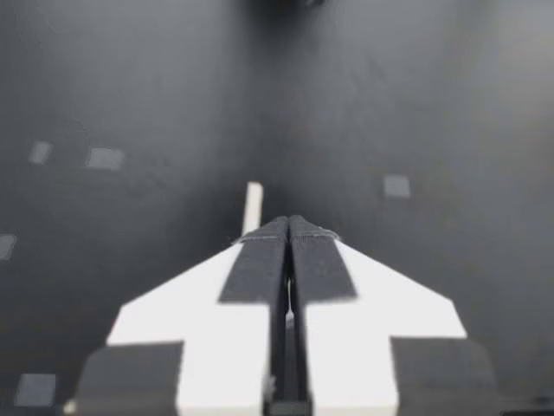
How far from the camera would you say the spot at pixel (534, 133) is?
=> 45.6 centimetres
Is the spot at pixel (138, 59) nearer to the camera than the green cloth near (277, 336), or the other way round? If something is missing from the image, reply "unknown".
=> unknown
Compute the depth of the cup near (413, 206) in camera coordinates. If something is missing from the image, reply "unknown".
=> unknown
